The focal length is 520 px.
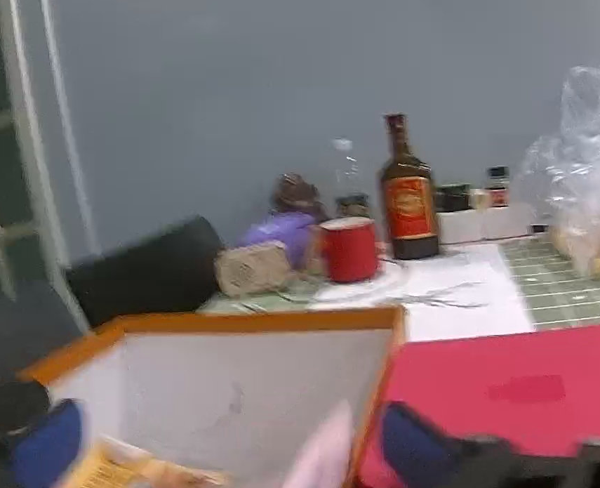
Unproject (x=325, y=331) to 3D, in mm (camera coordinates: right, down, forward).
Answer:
(17, 56, 335)

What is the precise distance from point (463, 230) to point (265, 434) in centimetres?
69.3

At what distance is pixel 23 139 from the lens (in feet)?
4.049

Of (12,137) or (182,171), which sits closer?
(182,171)

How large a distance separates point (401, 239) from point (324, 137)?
30.1cm

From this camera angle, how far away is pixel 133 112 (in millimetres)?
1159

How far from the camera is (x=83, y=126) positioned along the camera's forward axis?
1198 millimetres

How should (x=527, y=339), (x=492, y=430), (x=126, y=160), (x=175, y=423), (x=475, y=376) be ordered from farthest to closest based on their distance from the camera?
(x=126, y=160) > (x=175, y=423) > (x=527, y=339) > (x=475, y=376) > (x=492, y=430)

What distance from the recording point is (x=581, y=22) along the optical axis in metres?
0.901

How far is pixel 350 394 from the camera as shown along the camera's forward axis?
33.6 centimetres

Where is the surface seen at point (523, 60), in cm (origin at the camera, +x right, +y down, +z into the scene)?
(45.9, -37.2, 95.0)

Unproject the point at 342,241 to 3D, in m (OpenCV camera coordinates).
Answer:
(0.066, -0.005, 0.806)

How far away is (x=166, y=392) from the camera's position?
1.230 ft

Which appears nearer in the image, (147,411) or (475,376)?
(475,376)

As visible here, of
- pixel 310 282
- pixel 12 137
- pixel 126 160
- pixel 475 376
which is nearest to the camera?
pixel 475 376

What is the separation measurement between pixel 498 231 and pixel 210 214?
616mm

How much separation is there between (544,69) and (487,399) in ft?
3.163

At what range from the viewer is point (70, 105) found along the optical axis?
119.2 cm

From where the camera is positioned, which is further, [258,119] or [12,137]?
[12,137]

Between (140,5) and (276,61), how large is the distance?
361 mm

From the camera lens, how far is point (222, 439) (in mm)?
369

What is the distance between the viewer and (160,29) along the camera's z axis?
110.2 centimetres

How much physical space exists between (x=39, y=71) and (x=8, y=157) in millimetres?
362
